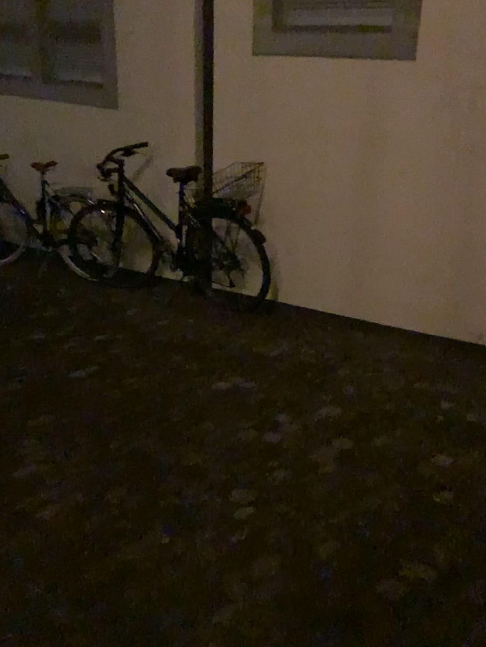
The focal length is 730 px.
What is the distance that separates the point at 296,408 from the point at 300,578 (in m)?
1.24

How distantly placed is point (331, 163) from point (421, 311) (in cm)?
99

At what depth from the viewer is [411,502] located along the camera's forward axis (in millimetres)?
2537

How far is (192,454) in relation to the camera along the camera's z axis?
294cm

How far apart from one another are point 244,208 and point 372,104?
1.12 metres

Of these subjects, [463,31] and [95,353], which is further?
[95,353]

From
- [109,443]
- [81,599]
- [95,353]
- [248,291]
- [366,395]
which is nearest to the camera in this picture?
[81,599]

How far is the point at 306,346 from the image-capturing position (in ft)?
13.4

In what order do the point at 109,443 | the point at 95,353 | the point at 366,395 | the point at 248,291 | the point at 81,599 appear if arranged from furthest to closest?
the point at 248,291
the point at 95,353
the point at 366,395
the point at 109,443
the point at 81,599

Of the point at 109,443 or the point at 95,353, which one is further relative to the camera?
the point at 95,353

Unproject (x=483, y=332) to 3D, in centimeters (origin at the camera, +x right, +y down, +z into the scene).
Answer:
(126, 5, 380)

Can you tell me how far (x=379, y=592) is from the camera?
81.7 inches

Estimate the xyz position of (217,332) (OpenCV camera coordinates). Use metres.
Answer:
(-0.16, 0.06, 4.40)

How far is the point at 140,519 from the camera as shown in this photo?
97.9 inches

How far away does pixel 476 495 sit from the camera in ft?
8.42

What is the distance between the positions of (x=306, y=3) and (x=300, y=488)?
2.78 meters

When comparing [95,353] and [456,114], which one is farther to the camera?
[95,353]

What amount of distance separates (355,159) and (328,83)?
45 cm

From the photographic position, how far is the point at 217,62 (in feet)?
15.2

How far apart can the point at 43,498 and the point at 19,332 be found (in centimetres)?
206

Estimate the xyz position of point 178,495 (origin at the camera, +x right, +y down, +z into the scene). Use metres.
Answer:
(-0.23, 0.62, 2.63)

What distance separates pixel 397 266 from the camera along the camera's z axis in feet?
13.3

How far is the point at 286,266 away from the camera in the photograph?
4.62 m
